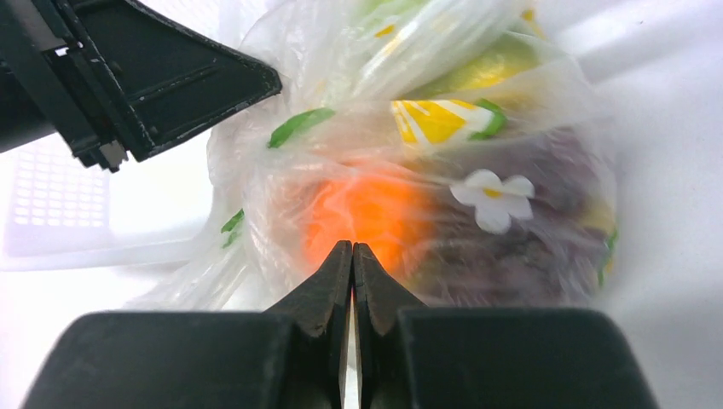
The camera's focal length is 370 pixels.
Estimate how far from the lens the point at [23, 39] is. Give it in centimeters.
It's roughly 12.6 centimeters from the lens.

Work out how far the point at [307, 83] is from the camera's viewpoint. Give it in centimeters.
That's 19.7 centimeters.

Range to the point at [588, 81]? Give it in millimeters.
About 233 millimeters from the camera.

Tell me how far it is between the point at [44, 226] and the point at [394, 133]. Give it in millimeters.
Just about 487 millimeters.

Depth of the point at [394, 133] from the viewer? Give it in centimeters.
Its depth is about 18.1 centimeters.

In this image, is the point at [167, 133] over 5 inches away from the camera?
yes

